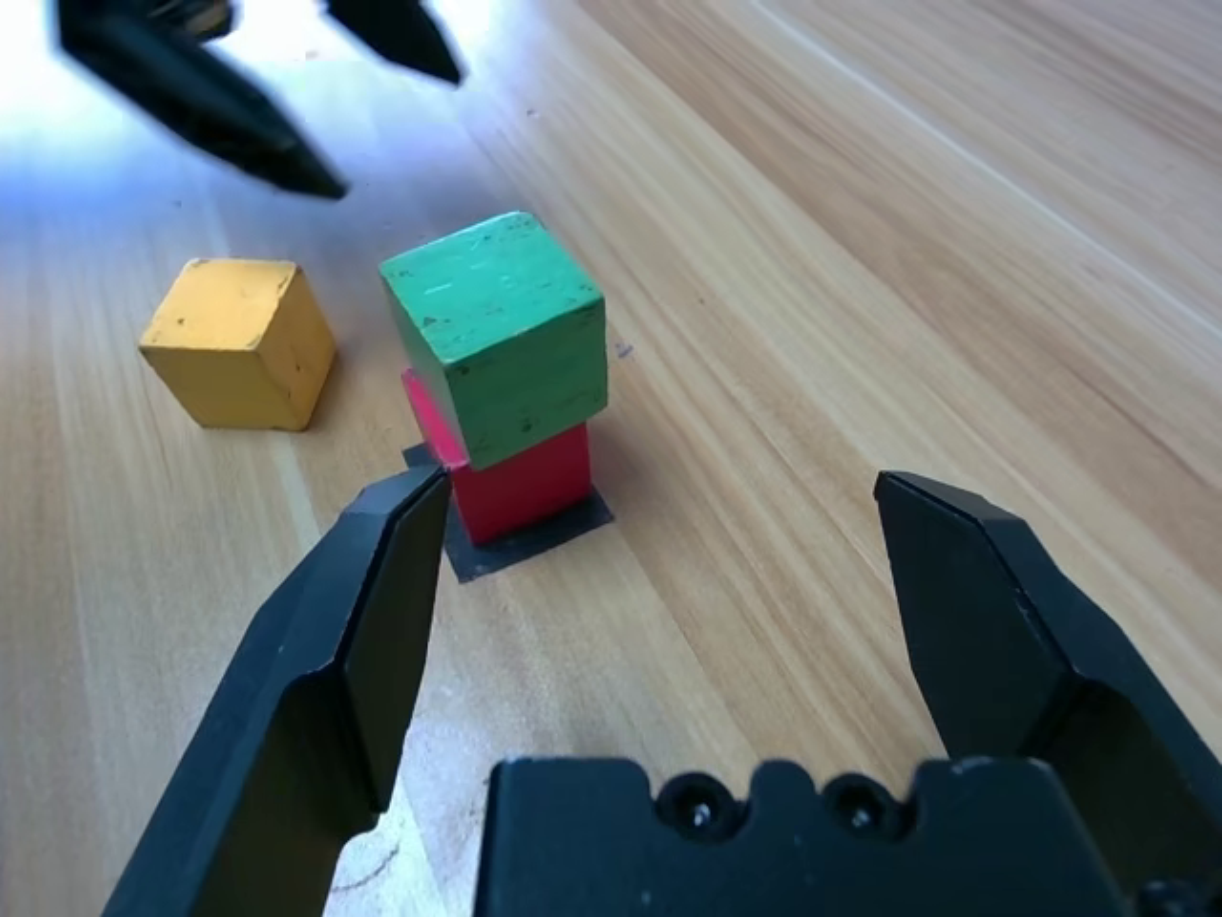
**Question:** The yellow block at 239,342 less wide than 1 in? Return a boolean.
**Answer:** false

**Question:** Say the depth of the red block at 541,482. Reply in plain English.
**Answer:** About 8.4 in.

